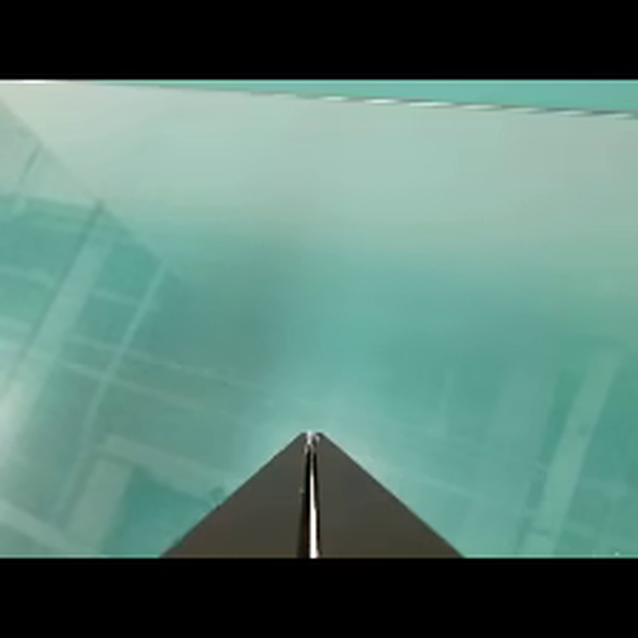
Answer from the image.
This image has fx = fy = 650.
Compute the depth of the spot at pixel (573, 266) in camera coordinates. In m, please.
The spot at pixel (573, 266) sits about 0.484 meters away.
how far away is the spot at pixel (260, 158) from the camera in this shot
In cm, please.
62.6 centimeters or so.
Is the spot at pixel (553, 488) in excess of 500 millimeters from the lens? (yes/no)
no
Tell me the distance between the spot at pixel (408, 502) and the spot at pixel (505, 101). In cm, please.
I'd say 35.6 centimeters.
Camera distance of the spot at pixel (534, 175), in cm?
It's about 52.6 centimeters away.
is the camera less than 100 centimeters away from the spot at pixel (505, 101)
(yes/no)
yes
